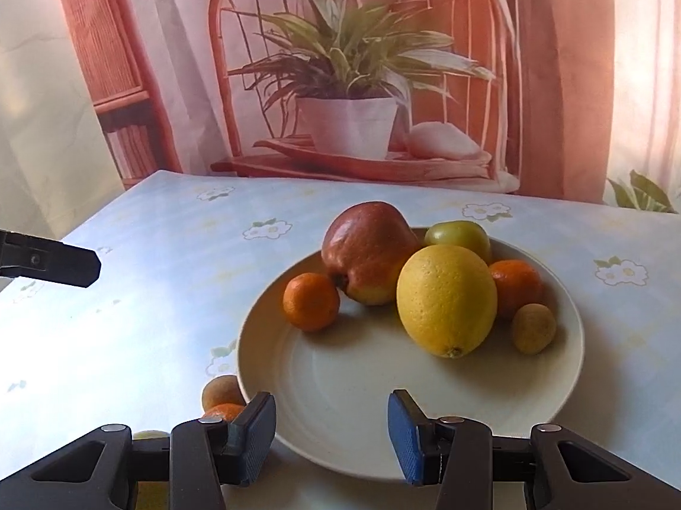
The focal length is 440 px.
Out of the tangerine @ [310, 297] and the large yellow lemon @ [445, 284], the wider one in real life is the large yellow lemon.
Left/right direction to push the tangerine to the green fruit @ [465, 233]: right.
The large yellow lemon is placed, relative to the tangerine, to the right in this shot.
